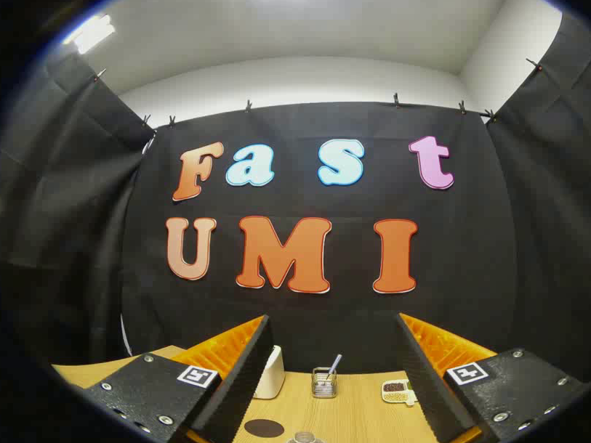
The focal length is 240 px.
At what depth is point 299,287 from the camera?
758 millimetres

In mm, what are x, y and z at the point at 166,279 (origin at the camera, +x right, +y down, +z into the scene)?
(-581, 287, 922)

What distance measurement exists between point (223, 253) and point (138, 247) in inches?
21.59

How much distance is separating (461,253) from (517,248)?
0.261 m

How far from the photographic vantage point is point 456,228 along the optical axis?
0.691 meters

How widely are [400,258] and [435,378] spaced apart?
2.322 ft

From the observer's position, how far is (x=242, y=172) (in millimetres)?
975

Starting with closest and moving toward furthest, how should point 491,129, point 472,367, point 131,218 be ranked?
point 472,367 → point 491,129 → point 131,218

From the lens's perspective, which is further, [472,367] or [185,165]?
[185,165]

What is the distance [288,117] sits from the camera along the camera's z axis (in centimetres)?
105.2

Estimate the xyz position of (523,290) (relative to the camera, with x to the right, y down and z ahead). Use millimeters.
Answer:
(789, 294, 512)

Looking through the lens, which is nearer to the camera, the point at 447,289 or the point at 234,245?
the point at 447,289

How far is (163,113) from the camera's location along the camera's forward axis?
1838 mm

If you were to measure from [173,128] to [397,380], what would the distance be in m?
1.824

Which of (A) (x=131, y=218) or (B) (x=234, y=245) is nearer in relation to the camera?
(B) (x=234, y=245)

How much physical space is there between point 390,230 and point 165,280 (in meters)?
0.958

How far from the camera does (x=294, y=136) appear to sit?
99.1 centimetres

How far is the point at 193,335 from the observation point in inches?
32.83

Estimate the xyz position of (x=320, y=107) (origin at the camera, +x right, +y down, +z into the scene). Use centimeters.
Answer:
(10.4, -64.1, 103.8)

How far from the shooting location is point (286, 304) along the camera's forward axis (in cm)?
75.6

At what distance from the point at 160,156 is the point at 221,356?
1428 millimetres

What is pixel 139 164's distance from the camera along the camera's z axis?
4.006 ft

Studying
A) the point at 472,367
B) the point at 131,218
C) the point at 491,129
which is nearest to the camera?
the point at 472,367
